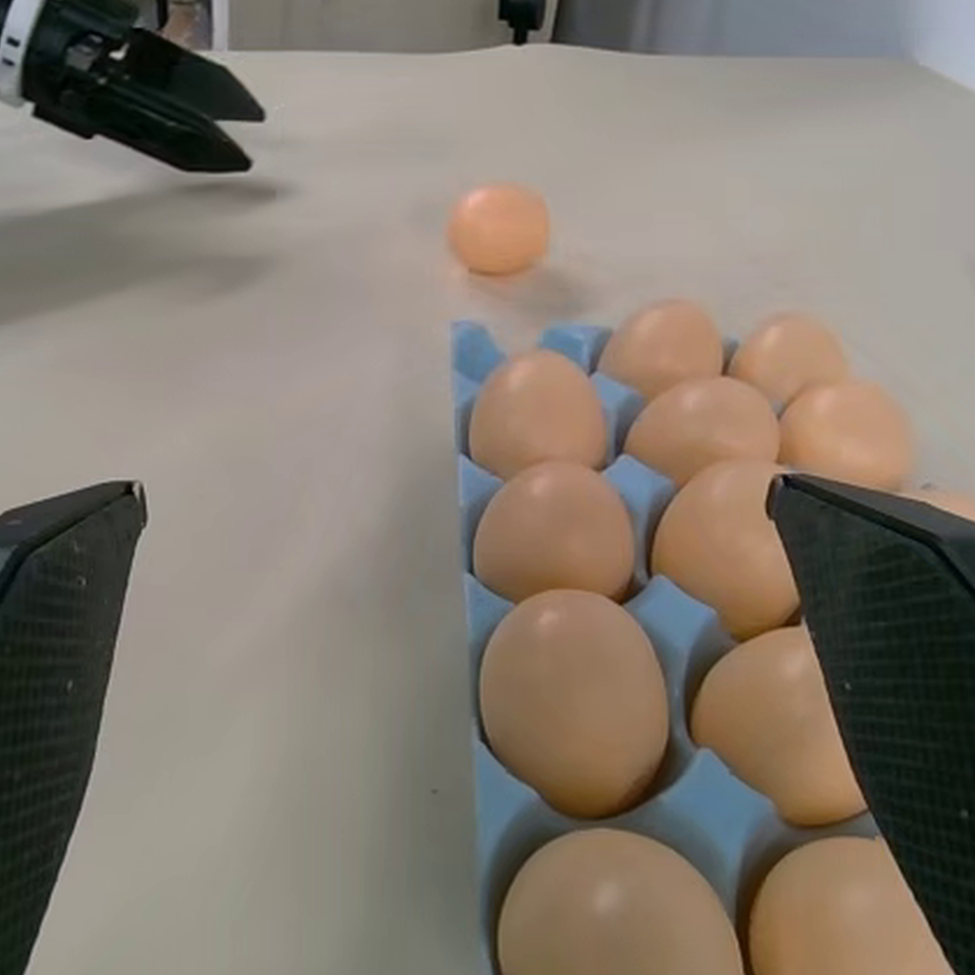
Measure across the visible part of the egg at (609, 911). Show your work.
Actual size: about 4.0 cm
Endpoints: (502, 911), (723, 911)
Size in pixels = 723 - 502 = 221 px
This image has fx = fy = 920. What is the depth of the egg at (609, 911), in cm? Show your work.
Distance from the camera = focal length * actual size / size in pixels = 920 * 4.0 / 221 = 16.7 cm
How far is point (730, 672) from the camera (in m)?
0.211
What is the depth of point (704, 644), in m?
0.224
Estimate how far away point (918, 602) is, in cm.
7.5
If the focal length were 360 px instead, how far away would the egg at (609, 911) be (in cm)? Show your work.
Distance from the camera = focal length * actual size / size in pixels = 360 * 4.0 / 221 = 6.5 cm
